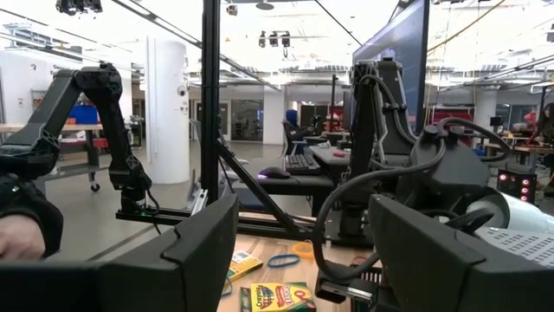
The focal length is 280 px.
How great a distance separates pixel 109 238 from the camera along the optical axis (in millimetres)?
2521

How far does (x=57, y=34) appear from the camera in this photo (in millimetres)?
4848

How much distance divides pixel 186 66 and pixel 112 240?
2.838m

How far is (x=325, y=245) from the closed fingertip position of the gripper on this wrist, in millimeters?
585

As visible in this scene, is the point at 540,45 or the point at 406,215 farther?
the point at 540,45

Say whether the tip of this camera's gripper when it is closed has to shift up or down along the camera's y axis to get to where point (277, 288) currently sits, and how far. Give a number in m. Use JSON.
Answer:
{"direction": "down", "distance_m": 0.202}

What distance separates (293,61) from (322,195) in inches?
179.68

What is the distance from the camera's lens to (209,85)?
0.684 metres

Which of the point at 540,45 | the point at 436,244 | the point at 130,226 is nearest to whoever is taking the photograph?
the point at 436,244

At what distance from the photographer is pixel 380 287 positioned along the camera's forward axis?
25.5 cm

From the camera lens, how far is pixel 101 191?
4.017 m

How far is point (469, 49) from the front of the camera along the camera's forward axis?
4.662m

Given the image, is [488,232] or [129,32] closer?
[488,232]

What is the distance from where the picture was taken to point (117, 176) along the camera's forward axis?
748mm

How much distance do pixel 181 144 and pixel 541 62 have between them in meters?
6.113

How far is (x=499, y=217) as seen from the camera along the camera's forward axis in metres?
0.476

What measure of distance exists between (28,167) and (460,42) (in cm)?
572.2

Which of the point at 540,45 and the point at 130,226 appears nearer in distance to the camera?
the point at 130,226

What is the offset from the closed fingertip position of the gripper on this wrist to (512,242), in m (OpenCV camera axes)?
(0.269, 0.083, 0.221)

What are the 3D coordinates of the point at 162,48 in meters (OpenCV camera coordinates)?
(-1.658, -1.568, 4.045)

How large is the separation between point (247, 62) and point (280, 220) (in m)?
4.971

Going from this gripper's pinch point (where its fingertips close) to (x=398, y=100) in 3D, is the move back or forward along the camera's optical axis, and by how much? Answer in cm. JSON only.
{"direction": "forward", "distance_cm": 30.7}

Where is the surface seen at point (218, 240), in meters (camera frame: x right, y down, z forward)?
(-0.017, 0.024, 0.082)

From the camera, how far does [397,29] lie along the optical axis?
1013 mm

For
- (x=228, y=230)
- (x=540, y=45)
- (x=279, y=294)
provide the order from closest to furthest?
(x=228, y=230), (x=279, y=294), (x=540, y=45)

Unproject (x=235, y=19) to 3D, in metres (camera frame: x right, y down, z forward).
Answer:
(-0.705, -2.302, 4.707)

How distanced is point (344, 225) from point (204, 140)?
1.299 ft
